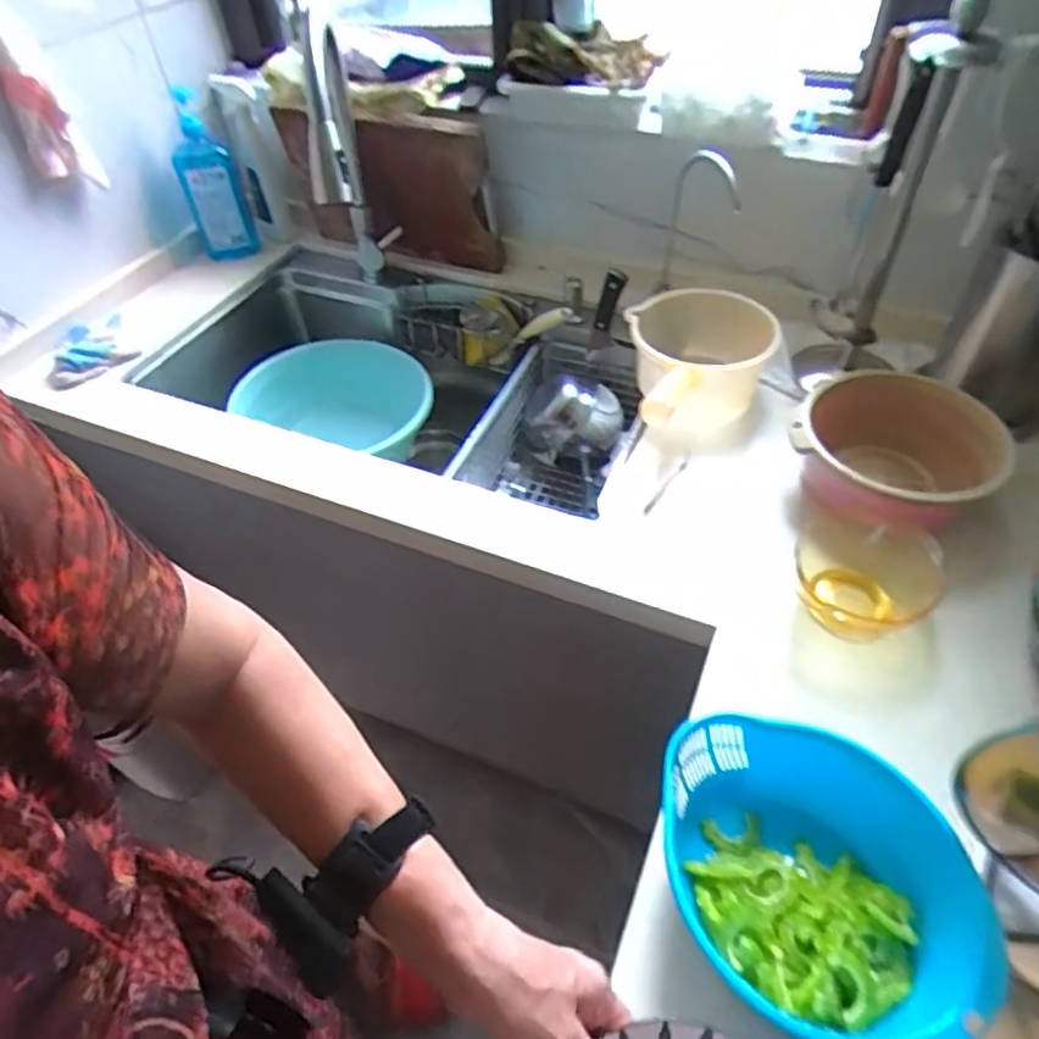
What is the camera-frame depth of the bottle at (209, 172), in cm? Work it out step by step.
Opposite edges: (172, 86), (239, 259)
True span parallel to the image plane ≈ 30.9 cm
Span in the image = √((239 − 172)² + (259 − 86)²) = 186 px
Focal length ≈ 700 px
Distance from the camera = focal length × true span / span in the image = 700 × 30.9 / 186 = 116.3 cm
